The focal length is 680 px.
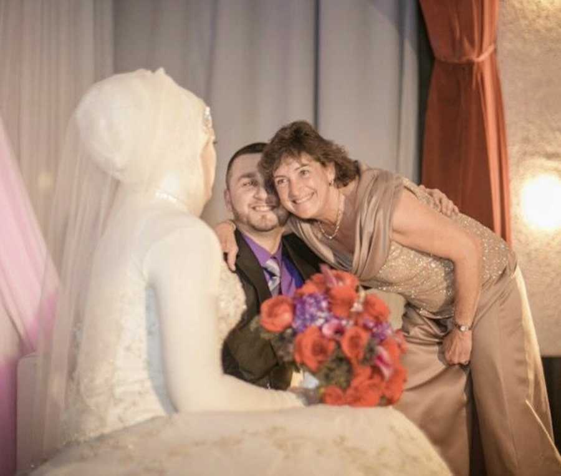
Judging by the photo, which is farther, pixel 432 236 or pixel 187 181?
pixel 432 236

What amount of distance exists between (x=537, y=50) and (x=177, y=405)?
10.5ft

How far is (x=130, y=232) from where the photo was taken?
1.64 m

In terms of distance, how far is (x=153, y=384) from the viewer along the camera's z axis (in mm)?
1599

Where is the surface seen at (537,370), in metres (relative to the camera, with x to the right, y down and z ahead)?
(0.99, 0.51, 2.62)

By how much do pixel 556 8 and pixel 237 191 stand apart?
7.64 ft

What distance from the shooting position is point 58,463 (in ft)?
4.77

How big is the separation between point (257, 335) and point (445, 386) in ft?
2.84

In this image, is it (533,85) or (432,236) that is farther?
(533,85)

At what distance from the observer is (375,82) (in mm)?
3830

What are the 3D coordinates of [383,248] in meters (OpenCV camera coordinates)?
(0.35, 0.04, 2.34)

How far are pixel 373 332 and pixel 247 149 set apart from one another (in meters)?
1.36

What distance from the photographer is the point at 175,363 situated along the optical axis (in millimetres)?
1430

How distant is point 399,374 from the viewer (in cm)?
161

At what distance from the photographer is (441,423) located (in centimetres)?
262

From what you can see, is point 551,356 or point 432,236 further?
point 551,356

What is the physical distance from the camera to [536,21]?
3791 millimetres

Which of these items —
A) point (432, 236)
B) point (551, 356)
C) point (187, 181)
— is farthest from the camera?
point (551, 356)

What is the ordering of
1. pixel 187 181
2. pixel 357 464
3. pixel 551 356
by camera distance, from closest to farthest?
1. pixel 357 464
2. pixel 187 181
3. pixel 551 356

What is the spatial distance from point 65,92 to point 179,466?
2.25 meters

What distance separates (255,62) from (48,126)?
1.28m

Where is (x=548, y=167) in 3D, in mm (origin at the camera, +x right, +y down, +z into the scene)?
(1507, -396, 3812)

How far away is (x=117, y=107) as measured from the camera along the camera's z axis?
169 centimetres
